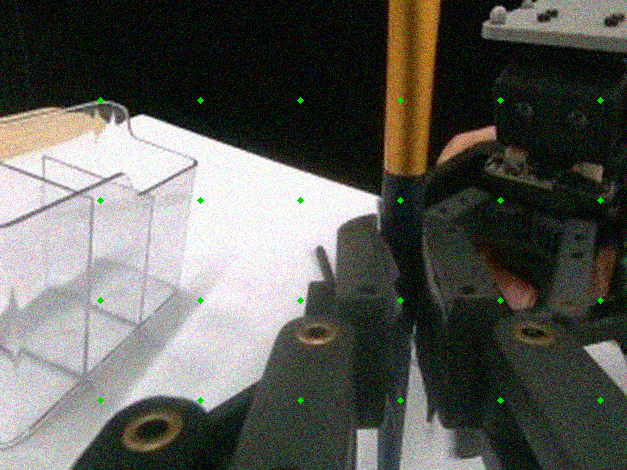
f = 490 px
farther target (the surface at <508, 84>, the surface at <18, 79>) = The surface at <18, 79>.
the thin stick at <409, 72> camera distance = 7 cm.
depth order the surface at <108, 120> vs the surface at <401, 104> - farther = The surface at <108, 120>.
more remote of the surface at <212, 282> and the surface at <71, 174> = The surface at <212, 282>.
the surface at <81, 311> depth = 21 cm.
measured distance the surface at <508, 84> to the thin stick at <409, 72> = 11 cm.
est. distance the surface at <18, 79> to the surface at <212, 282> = 103 cm.
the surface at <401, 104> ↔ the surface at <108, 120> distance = 23 cm.
